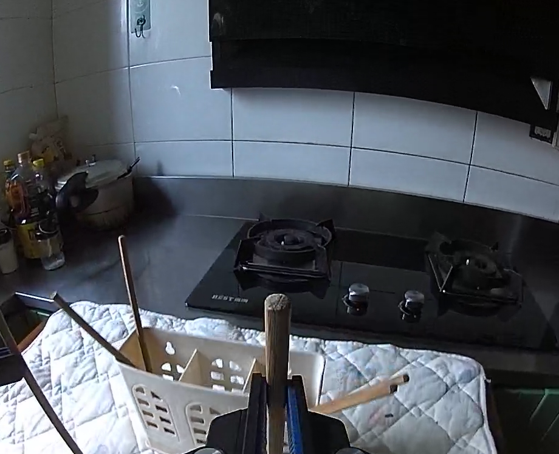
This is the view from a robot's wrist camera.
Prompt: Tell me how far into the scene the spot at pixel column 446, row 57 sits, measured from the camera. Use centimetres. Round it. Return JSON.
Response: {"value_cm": 78}

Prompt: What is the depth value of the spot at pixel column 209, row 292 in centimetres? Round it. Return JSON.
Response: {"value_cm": 73}

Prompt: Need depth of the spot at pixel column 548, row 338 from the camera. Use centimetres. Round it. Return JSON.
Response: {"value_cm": 58}

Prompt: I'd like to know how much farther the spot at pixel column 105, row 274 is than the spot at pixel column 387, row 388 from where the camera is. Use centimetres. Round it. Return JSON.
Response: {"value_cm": 57}

